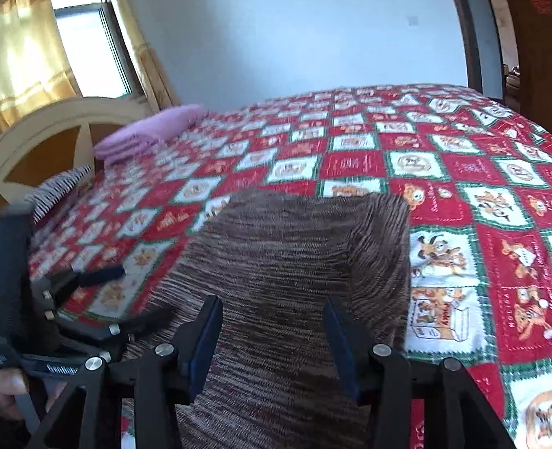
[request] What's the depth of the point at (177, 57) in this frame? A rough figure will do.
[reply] ~1.6 m
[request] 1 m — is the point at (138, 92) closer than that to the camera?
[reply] no
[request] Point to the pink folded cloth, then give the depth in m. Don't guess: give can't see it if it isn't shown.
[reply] (151, 132), 1.0 m
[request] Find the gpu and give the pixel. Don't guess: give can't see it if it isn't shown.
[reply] can't see it
